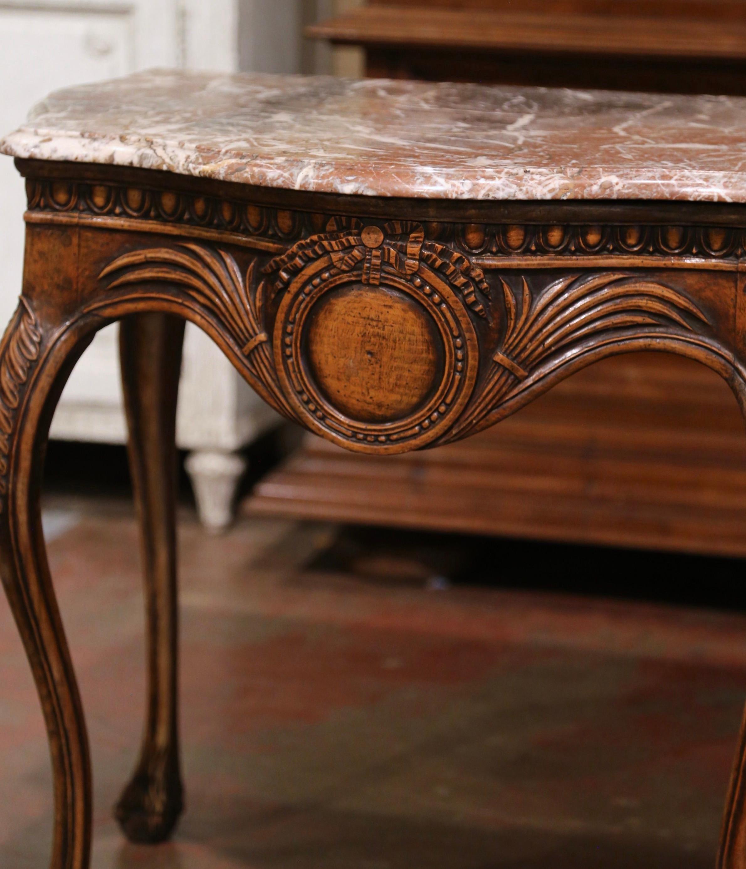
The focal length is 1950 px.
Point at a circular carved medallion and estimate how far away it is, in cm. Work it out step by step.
Position in the image: (374, 348)
Edges: (315, 250), (431, 440)
Apparent size = sqrt((431 - 315)**2 + (440 - 250)**2) = 223 px
Real size ~ 17.4 cm
Depth = focal length * real size / apparent size = 1950 * 17.4 / 223 = 152.2 cm
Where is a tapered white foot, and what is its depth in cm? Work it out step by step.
Position in the image: (215, 486)
Edges: (214, 450), (217, 533)
Apparent size = sqrt((217 - 214)**2 + (533 - 450)**2) = 83 px
Real size ~ 12.4 cm
Depth = focal length * real size / apparent size = 1950 * 12.4 / 83 = 291.3 cm
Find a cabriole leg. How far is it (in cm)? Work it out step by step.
Position in the image: (159, 565)
Edges: (150, 313), (159, 839)
Apparent size = sqrt((159 - 150)**2 + (839 - 313)**2) = 526 px
Real size ~ 52.6 cm
Depth = focal length * real size / apparent size = 1950 * 52.6 / 526 = 195.0 cm
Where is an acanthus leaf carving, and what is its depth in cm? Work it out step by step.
Position in the image: (570, 329)
Edges: (443, 439), (664, 285)
Apparent size = sqrt((664 - 443)**2 + (439 - 285)**2) = 269 px
Real size ~ 20.8 cm
Depth = focal length * real size / apparent size = 1950 * 20.8 / 269 = 150.8 cm
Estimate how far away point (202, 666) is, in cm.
242.2
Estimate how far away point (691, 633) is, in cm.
258.7
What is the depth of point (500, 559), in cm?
289.4
